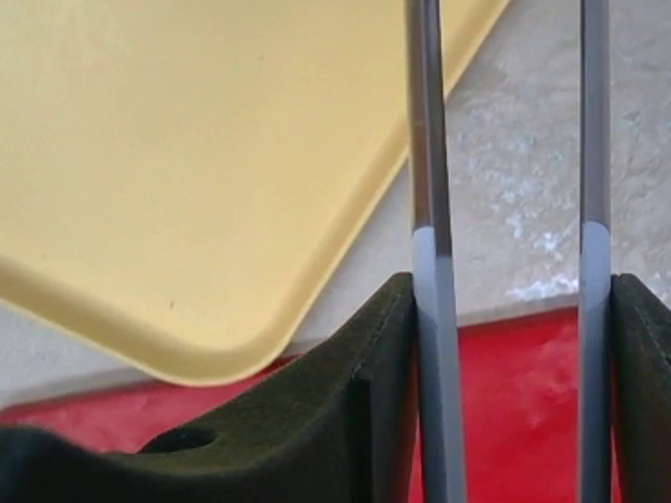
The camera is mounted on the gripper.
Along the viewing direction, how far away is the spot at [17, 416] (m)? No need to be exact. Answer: 0.32
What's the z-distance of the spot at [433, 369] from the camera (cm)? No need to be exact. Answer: 13
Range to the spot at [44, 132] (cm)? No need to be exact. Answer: 29
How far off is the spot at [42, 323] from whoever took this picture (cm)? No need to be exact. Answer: 30
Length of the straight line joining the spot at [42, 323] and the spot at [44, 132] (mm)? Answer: 65
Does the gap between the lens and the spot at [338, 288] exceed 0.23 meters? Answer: Yes.
